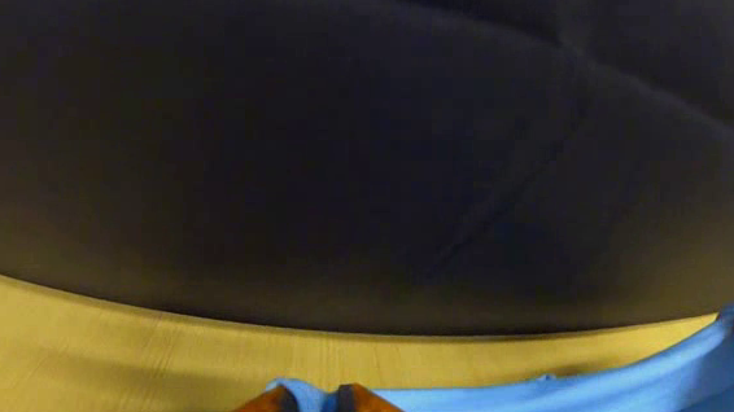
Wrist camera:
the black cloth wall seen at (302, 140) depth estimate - 16.0 cm
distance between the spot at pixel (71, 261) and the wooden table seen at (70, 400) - 10.5 cm
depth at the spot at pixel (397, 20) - 12.3 cm
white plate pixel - Not visible
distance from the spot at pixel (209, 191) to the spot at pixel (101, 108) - 6.4 cm
